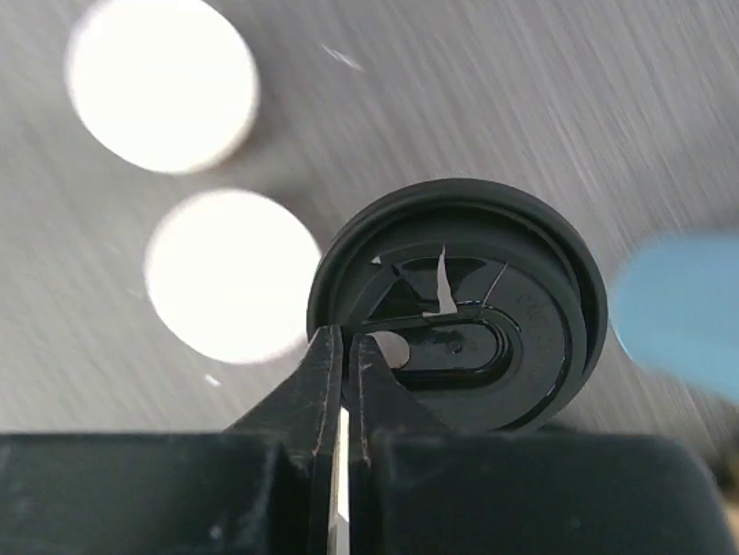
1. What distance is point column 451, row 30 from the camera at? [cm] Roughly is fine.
37 cm.
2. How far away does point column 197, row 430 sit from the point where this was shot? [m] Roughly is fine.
Its depth is about 0.38 m.
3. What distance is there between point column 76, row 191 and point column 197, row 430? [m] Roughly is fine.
It's about 0.18 m.
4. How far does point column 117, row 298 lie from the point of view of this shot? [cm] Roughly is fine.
The camera is 36 cm from point column 117, row 298.
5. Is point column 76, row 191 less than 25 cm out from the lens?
no
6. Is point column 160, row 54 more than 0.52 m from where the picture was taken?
no
